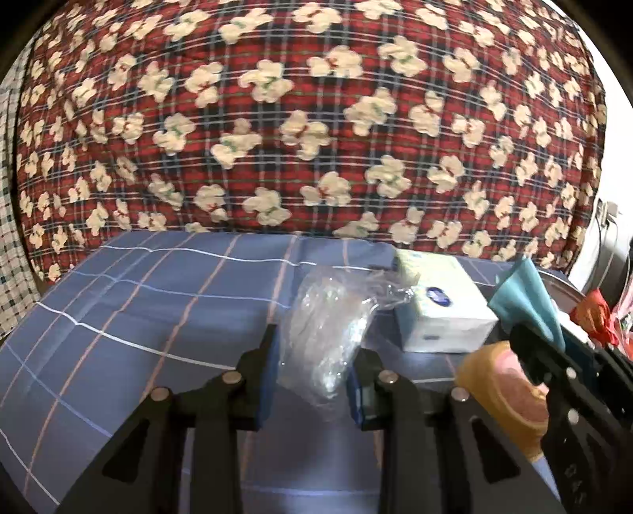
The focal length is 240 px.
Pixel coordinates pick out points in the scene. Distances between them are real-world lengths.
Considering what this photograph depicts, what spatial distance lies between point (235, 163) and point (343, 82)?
0.20m

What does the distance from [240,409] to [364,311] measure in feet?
0.20

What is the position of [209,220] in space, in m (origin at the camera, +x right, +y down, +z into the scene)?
(-0.179, -0.089, 0.401)

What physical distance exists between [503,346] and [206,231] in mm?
466

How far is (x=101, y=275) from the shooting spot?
0.846 feet

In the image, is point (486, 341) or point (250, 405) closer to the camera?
point (250, 405)

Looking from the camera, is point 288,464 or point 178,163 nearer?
point 288,464

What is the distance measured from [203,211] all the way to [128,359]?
11.53 inches

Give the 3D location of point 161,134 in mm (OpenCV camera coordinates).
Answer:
(-241, -221, 293)

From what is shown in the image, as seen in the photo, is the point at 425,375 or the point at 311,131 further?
the point at 311,131

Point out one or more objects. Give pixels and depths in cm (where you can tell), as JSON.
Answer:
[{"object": "tissue pack", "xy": [439, 312], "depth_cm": 18.8}, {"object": "quilted red plaid blanket", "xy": [316, 118], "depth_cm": 29.7}, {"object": "crumpled clear plastic bag", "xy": [328, 328]}, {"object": "blue checked sheet", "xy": [138, 308], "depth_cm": 22.3}]

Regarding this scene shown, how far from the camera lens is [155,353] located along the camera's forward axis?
0.18 m

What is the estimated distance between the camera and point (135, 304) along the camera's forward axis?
0.23 m

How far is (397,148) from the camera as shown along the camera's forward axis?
0.32 meters

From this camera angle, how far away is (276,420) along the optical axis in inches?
5.79

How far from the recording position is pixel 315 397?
0.320 ft

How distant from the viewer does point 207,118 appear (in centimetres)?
28.8

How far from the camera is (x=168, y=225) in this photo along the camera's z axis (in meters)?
0.42
